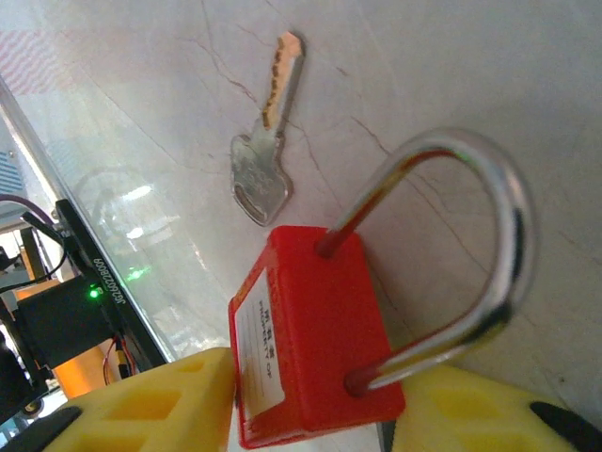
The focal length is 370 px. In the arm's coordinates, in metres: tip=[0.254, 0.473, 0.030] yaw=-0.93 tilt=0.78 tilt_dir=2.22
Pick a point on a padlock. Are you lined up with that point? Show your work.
Padlock: pixel (316, 363)
Going straight down, the gripper lands at: (302, 366)
Offset right in the picture ≈ 0.016 m
Offset up in the picture ≈ 0.022 m
Picture right, in the arm's axes = (cos(yaw), sin(yaw)) = (cos(-0.93), sin(-0.93)) = (0.598, -0.802)
Picture up, in the arm's axes = (-sin(yaw), cos(yaw)) = (0.802, 0.598)
Move = offset right × picture right + offset up × picture up = 0.016 × (0.598, -0.802) + 0.022 × (0.802, 0.598) = (0.027, 0.000) m
New position = tip + move = (0.254, 0.473) + (0.027, 0.000) = (0.281, 0.473) m
Length of the move = √(0.027² + 0.000²) = 0.027 m
Lined up (within 0.02 m)? 0.027 ≥ 0.02, so no
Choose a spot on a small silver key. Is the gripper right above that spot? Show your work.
Small silver key: pixel (261, 187)
Going straight down, the gripper lands at: (302, 366)
Offset right in the picture ≈ -0.027 m
Offset up in the picture ≈ 0.037 m
Picture right, in the arm's axes = (cos(yaw), sin(yaw)) = (cos(-0.93), sin(-0.93)) = (0.598, -0.802)
Picture up, in the arm's axes = (-sin(yaw), cos(yaw)) = (0.802, 0.598)
Move = offset right × picture right + offset up × picture up = -0.027 × (0.598, -0.802) + 0.037 × (0.802, 0.598) = (0.014, 0.044) m
New position = tip + move = (0.254, 0.473) + (0.014, 0.044) = (0.268, 0.517) m
Length of the move = √(0.014² + 0.044²) = 0.046 m
Lined up (within 0.02 m)? 0.046 ≥ 0.02, so no
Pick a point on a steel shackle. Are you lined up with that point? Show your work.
Steel shackle: pixel (496, 305)
Going straight down, the gripper lands at: (302, 366)
Offset right in the picture ≈ 0.039 m
Offset up in the picture ≈ 0.042 m
Picture right, in the arm's axes = (cos(yaw), sin(yaw)) = (cos(-0.93), sin(-0.93)) = (0.598, -0.802)
Picture up, in the arm's axes = (-sin(yaw), cos(yaw)) = (0.802, 0.598)
Move = offset right × picture right + offset up × picture up = 0.039 × (0.598, -0.802) + 0.042 × (0.802, 0.598) = (0.057, -0.006) m
New position = tip + move = (0.254, 0.473) + (0.057, -0.006) = (0.311, 0.467) m
Length of the move = √(0.057² + (-0.006)²) = 0.057 m
Lined up (within 0.02 m)? 0.057 ≥ 0.02, so no
